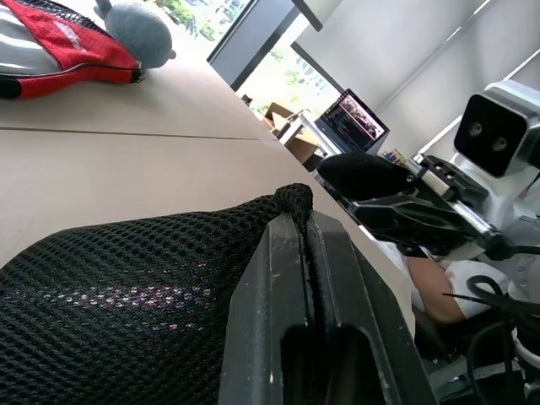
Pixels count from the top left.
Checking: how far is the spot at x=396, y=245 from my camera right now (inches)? 7.7 in, roughly.
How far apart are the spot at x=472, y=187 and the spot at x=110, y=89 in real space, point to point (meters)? Roughly 0.339 m in a straight line.
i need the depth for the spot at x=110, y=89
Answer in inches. Roughly 13.5 in.
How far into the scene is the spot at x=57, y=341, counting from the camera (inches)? Approximately 4.1 in.
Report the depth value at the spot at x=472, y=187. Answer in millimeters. That's 200 mm.
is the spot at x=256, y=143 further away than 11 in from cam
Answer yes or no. Yes.
